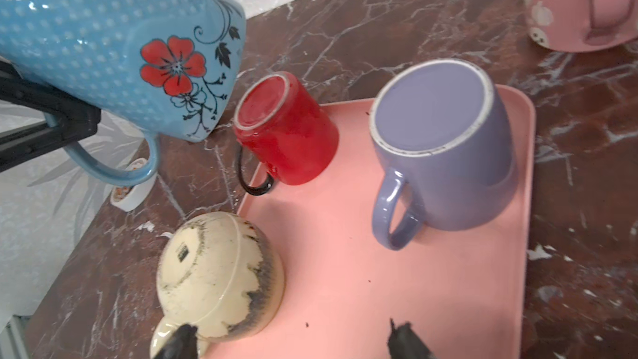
Width of the red mug near (289, 129) please. No need to be exact. Spell it out.
Ten centimetres.

In the real world, how wide is the purple mug near (444, 148)? No need to be exact. Spell it out.
Eight centimetres.

The red mug near (289, 129) or the blue mug near (105, 28), farther from camera?
The red mug.

The purple mug near (444, 148) or the cream mug near (222, 279): which one is farther away from the camera?
The cream mug.

I want to know how far the pink tray is from the camera. No need to be exact. Spell it out.
Twenty-one centimetres.

